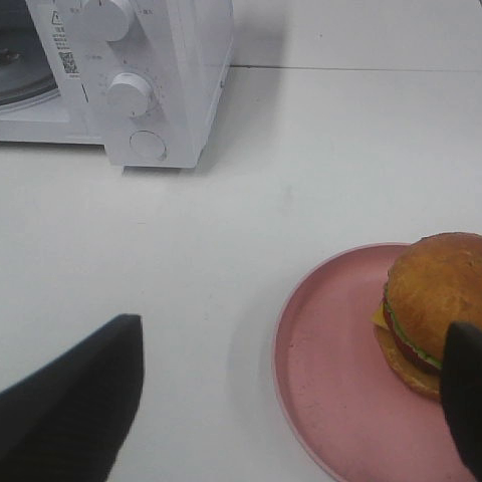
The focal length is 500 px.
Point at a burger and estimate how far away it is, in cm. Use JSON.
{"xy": [451, 276], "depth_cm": 31.9}
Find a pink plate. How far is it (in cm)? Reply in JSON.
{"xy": [362, 424], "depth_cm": 34.3}
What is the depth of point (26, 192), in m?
0.519
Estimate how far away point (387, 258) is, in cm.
42.4
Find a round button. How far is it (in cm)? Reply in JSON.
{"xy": [109, 19], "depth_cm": 40.1}
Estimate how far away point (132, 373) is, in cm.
10.8
